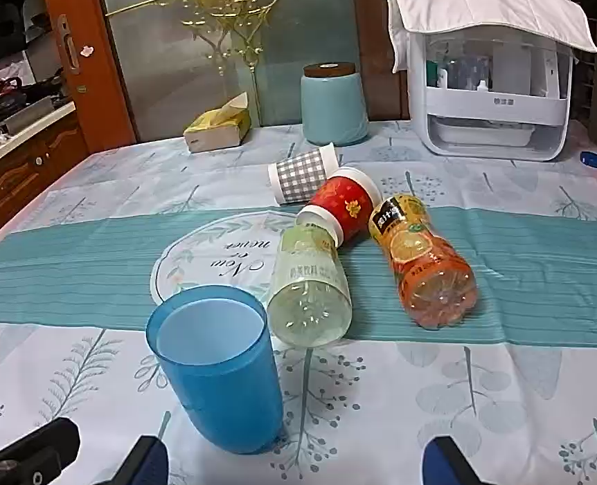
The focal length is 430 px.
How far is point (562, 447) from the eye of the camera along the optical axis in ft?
0.734

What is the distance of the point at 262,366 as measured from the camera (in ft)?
0.740

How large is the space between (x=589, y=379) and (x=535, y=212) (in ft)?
0.886

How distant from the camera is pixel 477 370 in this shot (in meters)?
0.294

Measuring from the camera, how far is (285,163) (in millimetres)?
523

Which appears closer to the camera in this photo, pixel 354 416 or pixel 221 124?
pixel 354 416

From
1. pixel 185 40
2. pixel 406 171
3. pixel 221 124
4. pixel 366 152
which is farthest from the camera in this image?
pixel 185 40

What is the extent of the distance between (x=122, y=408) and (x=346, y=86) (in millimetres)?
575

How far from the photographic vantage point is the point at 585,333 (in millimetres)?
307

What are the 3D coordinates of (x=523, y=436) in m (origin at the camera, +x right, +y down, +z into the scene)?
(0.157, 0.126, 0.238)

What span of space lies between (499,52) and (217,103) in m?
0.587

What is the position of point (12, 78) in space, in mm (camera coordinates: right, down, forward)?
(-1292, -841, 1543)

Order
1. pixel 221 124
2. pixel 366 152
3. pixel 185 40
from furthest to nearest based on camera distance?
pixel 185 40 → pixel 221 124 → pixel 366 152

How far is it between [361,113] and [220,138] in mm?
260

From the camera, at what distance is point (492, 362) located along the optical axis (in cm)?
29.9

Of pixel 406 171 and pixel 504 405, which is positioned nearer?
pixel 504 405

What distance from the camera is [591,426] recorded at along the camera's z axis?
0.761 ft

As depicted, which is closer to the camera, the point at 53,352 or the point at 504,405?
the point at 504,405

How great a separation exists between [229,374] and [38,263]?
0.464 meters

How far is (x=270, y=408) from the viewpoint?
24.3cm

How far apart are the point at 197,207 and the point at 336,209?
23.7 centimetres

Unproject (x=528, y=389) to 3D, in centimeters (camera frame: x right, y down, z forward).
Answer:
(17.4, 10.3, 27.1)

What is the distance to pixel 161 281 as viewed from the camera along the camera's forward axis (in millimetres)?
441
